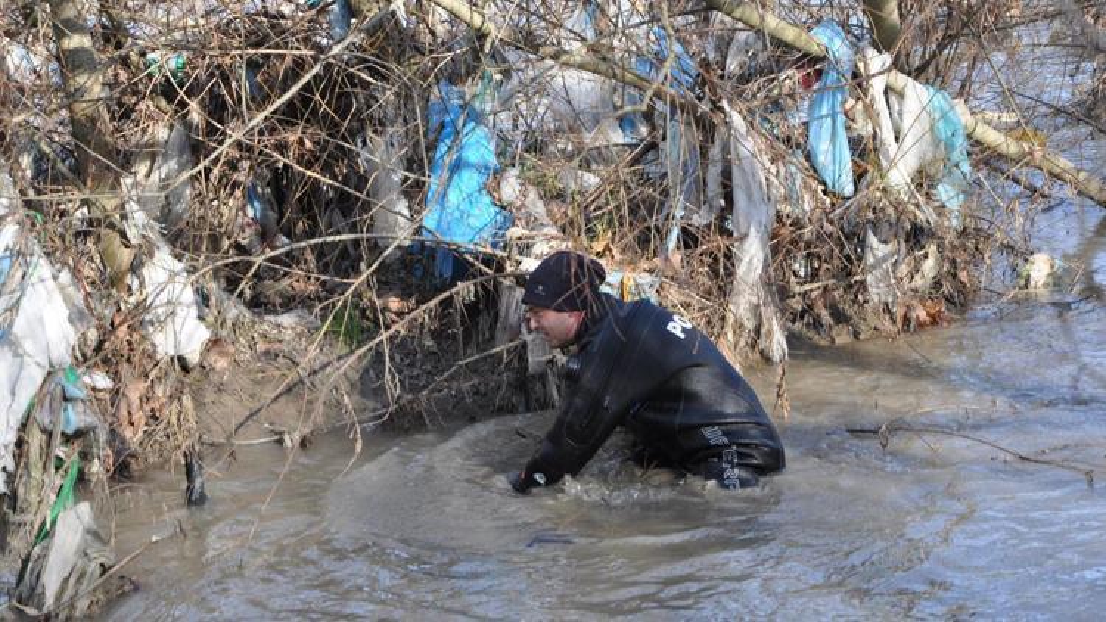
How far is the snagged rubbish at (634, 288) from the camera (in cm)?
702.0
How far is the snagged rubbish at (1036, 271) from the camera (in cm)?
889.8
